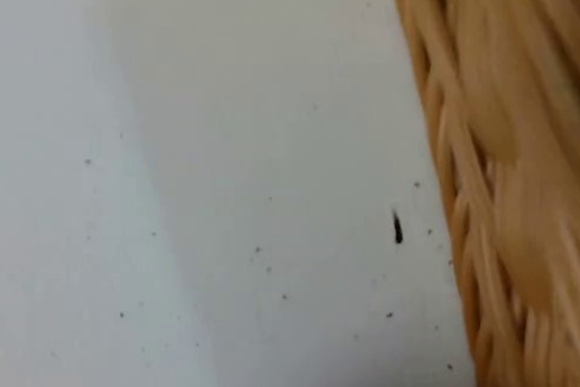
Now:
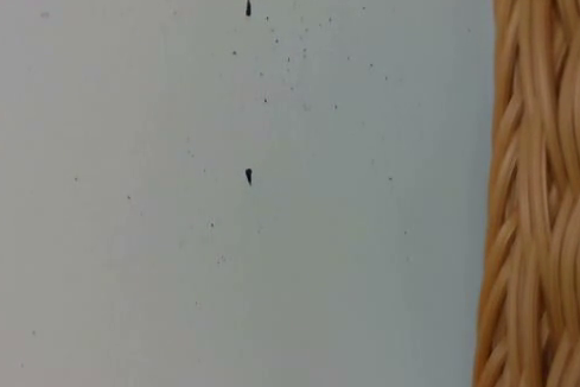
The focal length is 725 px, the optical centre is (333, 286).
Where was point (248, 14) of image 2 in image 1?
[396, 234]
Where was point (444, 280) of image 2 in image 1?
out of view
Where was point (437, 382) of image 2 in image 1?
out of view
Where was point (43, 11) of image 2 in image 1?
out of view
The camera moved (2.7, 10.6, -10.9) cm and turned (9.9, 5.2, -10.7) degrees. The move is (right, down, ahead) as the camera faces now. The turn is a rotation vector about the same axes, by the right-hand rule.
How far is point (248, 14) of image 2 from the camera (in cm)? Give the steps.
Same point in image 1: (396, 234)
Lens distortion: small
Without the rotation = (396, 234) rotated by (-9.9, -5.2, 10.7) degrees = (327, 365)
Disparity in y = 365 − 14 = 351 px
Pixels from centre = 365 − 286 = 79 px
Depth = (focal length × move down − pixels from centre × move ahead) ÷ disparity = (725 × 10.6 − 79 × (-10.9)) ÷ 351 = (7685 − (-861.1)) ÷ 351 = 8546.1 ÷ 351 = 24.3 cm
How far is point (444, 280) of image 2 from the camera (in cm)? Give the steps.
Same point in image 1: out of view, so can't triangulate
Depth ≈ 28.3 cm
